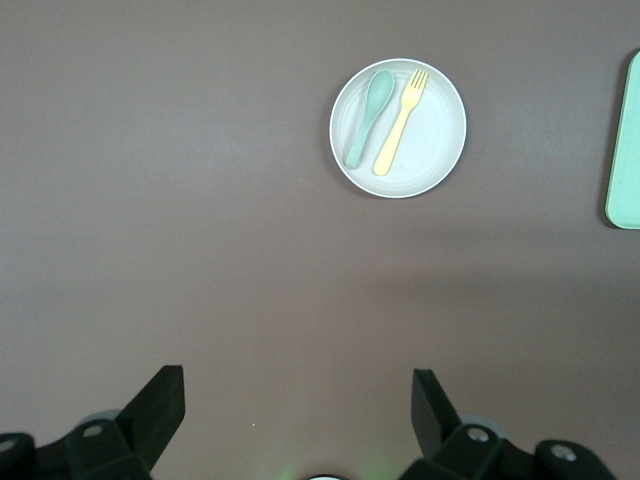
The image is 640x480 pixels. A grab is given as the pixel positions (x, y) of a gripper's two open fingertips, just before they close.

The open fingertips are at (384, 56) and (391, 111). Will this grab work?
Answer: Yes

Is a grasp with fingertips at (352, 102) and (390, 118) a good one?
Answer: Yes

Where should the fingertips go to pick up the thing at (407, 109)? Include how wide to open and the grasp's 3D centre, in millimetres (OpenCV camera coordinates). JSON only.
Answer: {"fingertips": [[349, 72], [385, 117]], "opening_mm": 84, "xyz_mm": [67, -223, 579]}

